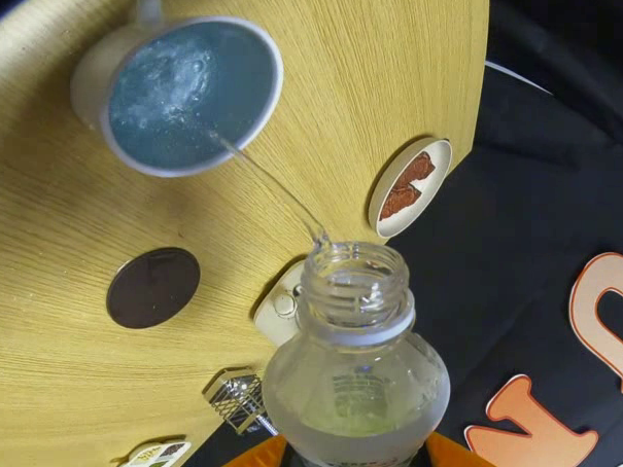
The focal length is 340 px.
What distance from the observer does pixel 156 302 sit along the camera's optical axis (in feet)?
0.89

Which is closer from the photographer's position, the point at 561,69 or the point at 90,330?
the point at 90,330

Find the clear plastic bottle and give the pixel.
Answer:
(355, 391)

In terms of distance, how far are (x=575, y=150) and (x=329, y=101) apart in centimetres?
78.0

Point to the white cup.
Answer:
(184, 93)

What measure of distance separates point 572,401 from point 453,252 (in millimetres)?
434

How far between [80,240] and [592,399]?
810 millimetres

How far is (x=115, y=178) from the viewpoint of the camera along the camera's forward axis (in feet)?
0.58

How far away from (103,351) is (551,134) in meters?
1.02

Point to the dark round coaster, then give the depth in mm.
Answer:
(153, 287), 256 mm

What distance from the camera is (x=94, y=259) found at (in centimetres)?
19.4

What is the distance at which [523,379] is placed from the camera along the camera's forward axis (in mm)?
477

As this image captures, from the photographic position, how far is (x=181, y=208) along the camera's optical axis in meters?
0.23

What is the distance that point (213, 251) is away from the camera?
291 mm

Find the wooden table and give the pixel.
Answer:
(1,319)

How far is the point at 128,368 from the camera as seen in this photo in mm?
287

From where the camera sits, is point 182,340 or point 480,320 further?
point 480,320

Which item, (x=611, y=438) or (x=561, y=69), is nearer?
(x=611, y=438)

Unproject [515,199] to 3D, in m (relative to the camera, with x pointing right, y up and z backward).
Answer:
(0.447, 0.108, -0.658)

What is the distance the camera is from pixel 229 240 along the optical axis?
30.0cm

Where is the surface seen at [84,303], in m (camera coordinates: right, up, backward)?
(-0.172, -0.049, -0.206)
